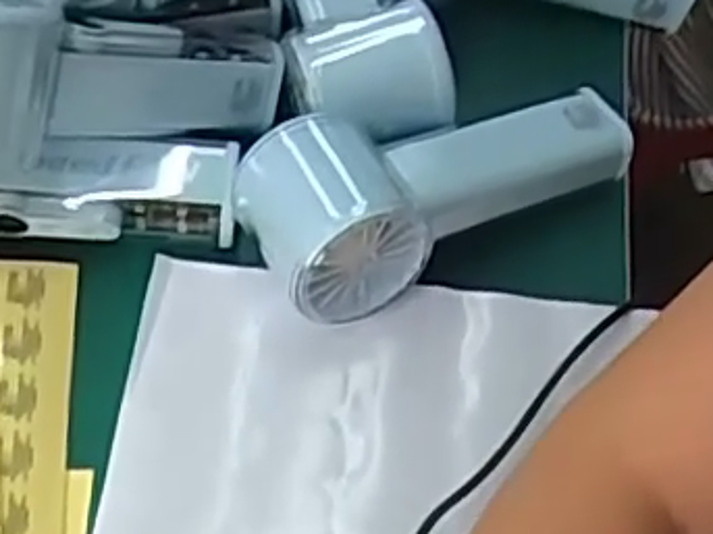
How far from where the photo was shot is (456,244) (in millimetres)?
450

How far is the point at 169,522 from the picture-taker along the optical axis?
0.406 metres

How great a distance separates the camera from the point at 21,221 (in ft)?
1.465

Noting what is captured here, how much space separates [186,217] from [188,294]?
3.0 centimetres

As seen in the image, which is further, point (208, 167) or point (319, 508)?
point (208, 167)

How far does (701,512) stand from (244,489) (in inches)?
6.42

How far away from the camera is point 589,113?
18.42 inches

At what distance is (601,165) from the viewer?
1.527 ft

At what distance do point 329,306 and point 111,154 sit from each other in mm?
105

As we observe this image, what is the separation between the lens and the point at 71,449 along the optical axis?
43.5cm

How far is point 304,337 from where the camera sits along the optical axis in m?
0.447

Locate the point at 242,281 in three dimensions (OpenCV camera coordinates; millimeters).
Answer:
(-44, 5, 458)

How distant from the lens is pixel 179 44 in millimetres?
449

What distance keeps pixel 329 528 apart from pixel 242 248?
114 mm

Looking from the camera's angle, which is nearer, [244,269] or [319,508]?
[319,508]

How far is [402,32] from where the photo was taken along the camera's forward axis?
0.466m

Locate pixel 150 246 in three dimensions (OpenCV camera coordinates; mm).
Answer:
(-80, -8, 458)

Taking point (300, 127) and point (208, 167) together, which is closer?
point (300, 127)

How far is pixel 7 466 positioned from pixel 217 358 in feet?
0.267

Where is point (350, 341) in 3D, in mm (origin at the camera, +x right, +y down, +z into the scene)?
(-2, 28, 446)

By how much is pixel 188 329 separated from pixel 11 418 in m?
0.069
